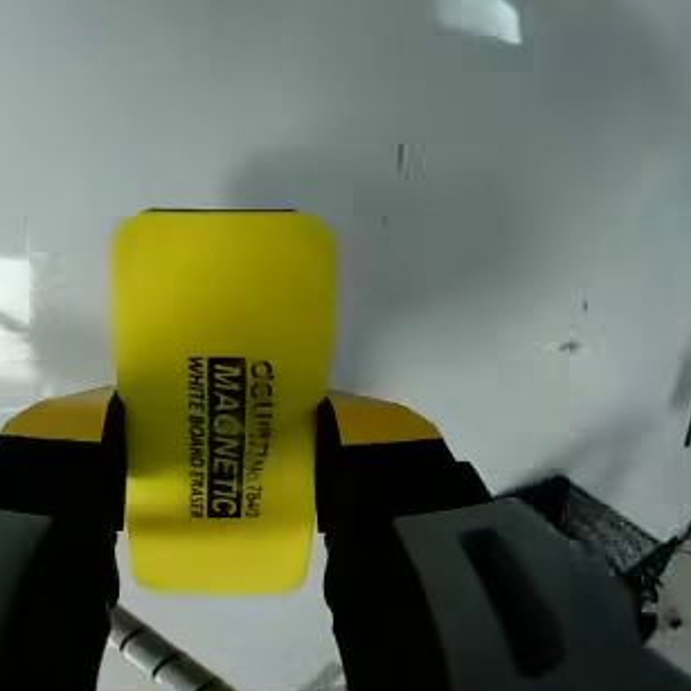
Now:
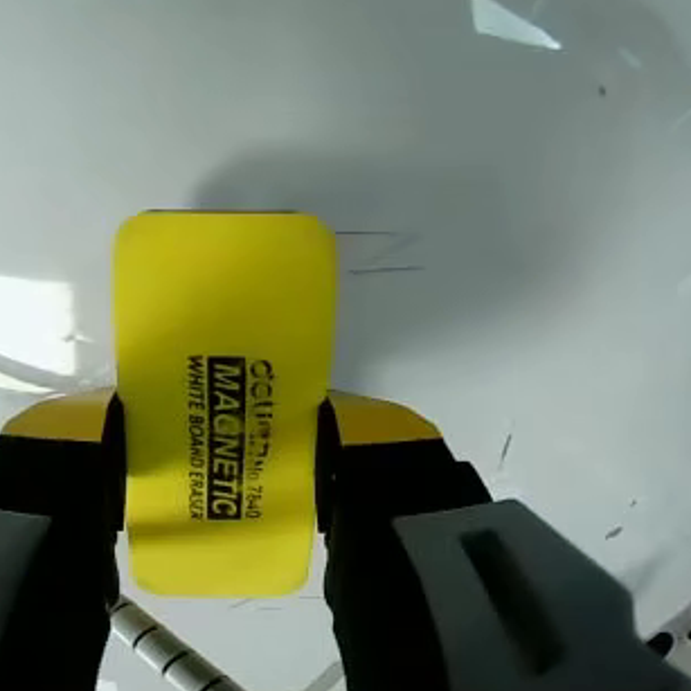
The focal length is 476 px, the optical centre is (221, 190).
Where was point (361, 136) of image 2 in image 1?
out of view
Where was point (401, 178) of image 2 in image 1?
out of view
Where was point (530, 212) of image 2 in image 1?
out of view
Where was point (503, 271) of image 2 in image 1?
out of view
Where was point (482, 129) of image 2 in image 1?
out of view
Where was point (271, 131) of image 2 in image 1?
out of view
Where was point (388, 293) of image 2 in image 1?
out of view
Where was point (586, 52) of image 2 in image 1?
out of view
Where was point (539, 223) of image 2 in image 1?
out of view
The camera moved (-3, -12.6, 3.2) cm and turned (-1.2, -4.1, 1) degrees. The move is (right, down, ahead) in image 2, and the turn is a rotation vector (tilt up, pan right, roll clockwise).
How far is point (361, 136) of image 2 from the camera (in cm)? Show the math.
In image 1: out of view, so can't triangulate
Depth ≈ 15.3 cm
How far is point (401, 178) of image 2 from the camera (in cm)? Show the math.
In image 1: out of view, so can't triangulate
Depth ≈ 15.2 cm
